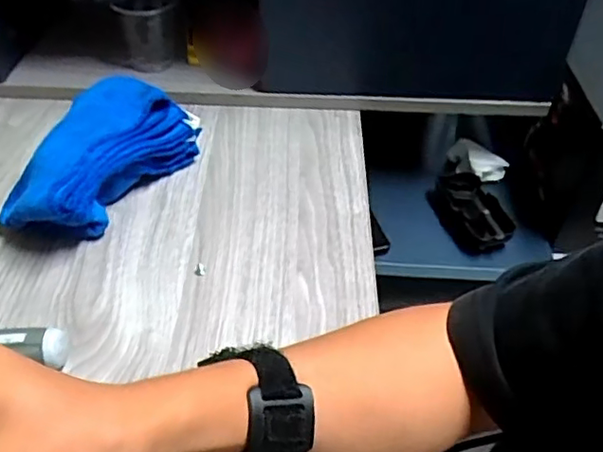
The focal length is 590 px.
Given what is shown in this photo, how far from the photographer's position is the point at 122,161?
0.49m

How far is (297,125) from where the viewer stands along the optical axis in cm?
62.1

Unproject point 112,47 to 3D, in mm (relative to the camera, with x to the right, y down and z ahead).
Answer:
(-224, -211, 705)

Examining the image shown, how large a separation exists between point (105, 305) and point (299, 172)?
217mm

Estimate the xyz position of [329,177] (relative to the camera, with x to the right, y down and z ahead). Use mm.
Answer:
(26, -45, 554)

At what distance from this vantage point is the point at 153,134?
0.52 m

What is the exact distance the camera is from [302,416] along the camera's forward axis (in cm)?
28.7

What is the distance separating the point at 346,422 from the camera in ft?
1.00

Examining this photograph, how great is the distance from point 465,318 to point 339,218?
0.632 feet

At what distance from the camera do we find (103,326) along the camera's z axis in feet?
1.39

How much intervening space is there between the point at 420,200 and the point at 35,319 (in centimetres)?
42.5

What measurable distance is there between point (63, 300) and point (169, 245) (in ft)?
0.30

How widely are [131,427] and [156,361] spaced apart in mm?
170

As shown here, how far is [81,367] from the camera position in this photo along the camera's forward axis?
0.40 metres

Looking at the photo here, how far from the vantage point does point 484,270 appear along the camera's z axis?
61.0 cm

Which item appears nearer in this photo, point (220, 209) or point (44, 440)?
point (44, 440)

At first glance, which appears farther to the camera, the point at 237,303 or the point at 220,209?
the point at 220,209

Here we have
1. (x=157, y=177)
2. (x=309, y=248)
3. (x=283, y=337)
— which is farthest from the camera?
(x=157, y=177)

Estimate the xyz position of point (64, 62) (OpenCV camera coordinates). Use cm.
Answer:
(-26.5, -18.4, 66.6)

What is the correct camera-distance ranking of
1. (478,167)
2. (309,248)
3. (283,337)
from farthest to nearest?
1. (478,167)
2. (309,248)
3. (283,337)

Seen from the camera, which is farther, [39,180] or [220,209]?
[220,209]

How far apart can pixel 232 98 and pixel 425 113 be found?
207 mm

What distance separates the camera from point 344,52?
0.74 meters
